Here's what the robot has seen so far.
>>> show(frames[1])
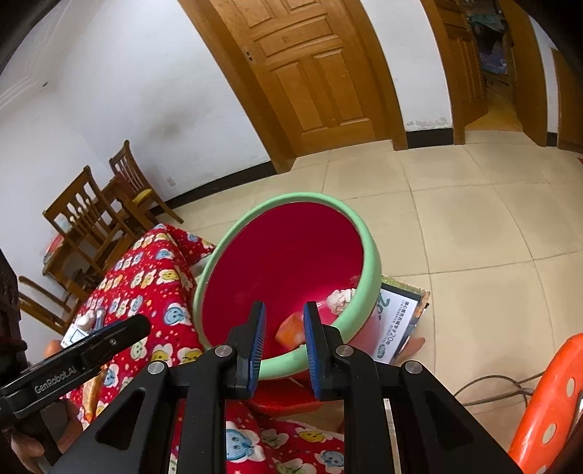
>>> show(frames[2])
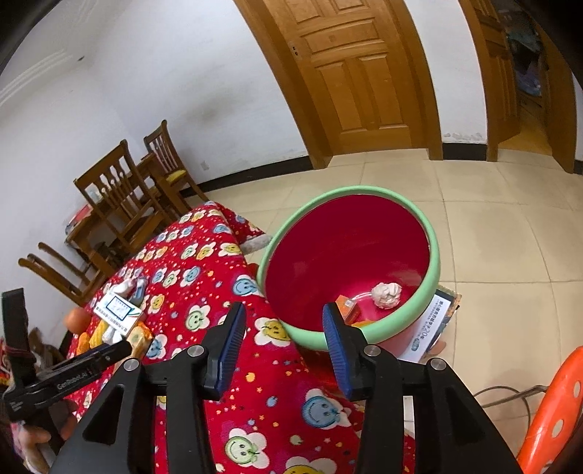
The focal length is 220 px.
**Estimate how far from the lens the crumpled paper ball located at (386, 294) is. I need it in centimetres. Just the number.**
40

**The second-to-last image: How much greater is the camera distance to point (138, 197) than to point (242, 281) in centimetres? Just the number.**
111

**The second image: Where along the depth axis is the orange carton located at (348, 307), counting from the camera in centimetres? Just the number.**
43

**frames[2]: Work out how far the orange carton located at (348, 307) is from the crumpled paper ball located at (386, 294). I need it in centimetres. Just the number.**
8

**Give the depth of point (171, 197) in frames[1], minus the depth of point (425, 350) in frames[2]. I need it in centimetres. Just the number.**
183

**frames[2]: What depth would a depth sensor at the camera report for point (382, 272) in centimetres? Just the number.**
42

